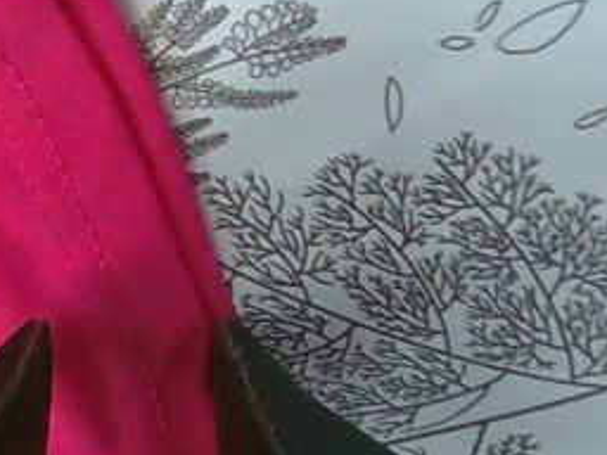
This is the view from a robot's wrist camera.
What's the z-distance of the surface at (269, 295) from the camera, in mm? 148 mm.
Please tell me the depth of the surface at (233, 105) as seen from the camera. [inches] 5.3 in.
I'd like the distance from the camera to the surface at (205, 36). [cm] 13.1 cm.
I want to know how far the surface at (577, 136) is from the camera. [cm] 13.0 cm.
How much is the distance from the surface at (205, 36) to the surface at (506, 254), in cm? 5.3 cm.
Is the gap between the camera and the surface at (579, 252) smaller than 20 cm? Yes.
